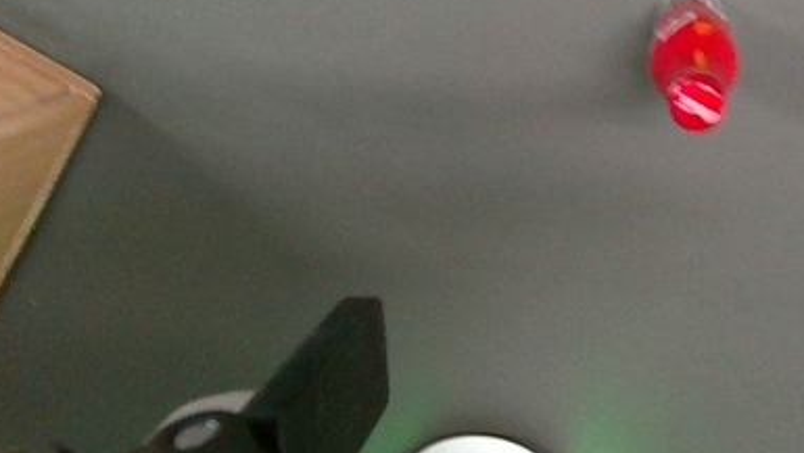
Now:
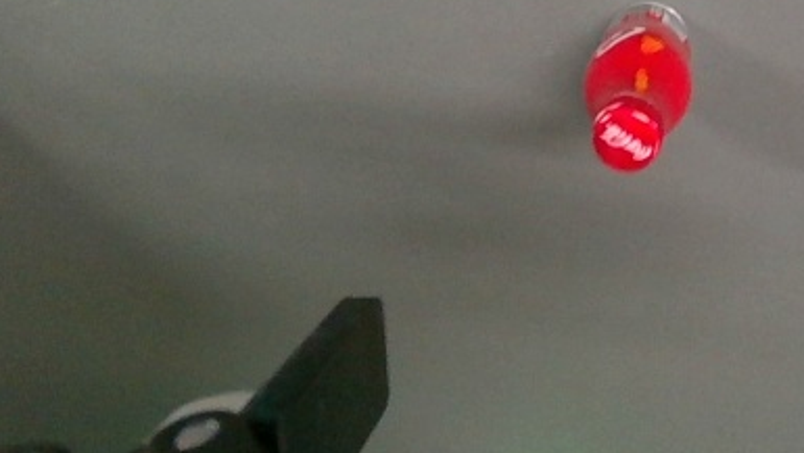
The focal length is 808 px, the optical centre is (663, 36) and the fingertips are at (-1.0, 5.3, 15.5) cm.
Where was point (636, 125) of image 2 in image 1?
[702, 94]
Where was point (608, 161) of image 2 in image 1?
[683, 125]
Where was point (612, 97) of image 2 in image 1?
[677, 71]
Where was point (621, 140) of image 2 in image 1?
[693, 107]
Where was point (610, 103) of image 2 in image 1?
[677, 77]
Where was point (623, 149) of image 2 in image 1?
[695, 114]
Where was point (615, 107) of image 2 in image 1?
[682, 80]
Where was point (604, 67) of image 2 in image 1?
[665, 47]
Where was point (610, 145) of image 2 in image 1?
[685, 111]
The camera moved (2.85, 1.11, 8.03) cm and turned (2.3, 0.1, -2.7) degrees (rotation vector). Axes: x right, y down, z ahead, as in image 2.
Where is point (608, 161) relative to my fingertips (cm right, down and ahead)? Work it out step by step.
In image 1: (683, 125)
Lens distortion: small
With the camera's turn undone = (683, 125) rotated by (-2.3, -0.1, 2.7) degrees = (677, 159)
Shift in x = 677 - 608 = 69 px
Pixels from centre = 677 - 663 = 14 px
Depth = (focal length · move right - pixels from centre · move ahead) / shift = (808 · 2.85 - 14 · 8.03) / 69 = (2302.8 - 112.42) / 69 = 2190.38 / 69 = 31.7 cm
Right of the camera = (x - centre x) · depth / focal length = (608 - 663) · 31.7 / 808 = -2.2 cm
Down from the camera = (y - centre y) · depth / focal length = (161 - 36) · 31.7 / 808 = 4.9 cm
Offset = (right, down, depth) - fingertips = (-2.2, 4.9, 31.7) - (-1.0, 5.3, 15.5) = (-1.2, -0.4, 16.2) cm
Between the fingers? no
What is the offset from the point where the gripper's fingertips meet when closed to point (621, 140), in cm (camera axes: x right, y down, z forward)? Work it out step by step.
In image 1: (693, 107)
Lens distortion: small
With the camera's turn undone = (693, 107) rotated by (-2.3, -0.1, 2.7) degrees = (688, 141)
Shift in x = 688 - 621 = 67 px
Pixels from centre = 688 - 663 = 25 px
Depth = (focal length · move right - pixels from centre · move ahead) / shift = (808 · 2.85 - 25 · 8.03) / 67 = (2302.8 - 200.75) / 67 = 2102.05 / 67 = 31.4 cm
Right of the camera = (x - centre x) · depth / focal length = (621 - 663) · 31.4 / 808 = -1.6 cm
Down from the camera = (y - centre y) · depth / focal length = (140 - 36) · 31.4 / 808 = 4.0 cm
Offset = (right, down, depth) - fingertips = (-1.6, 4.0, 31.4) - (-1.0, 5.3, 15.5) = (-0.6, -1.3, 15.9) cm
Between the fingers? no
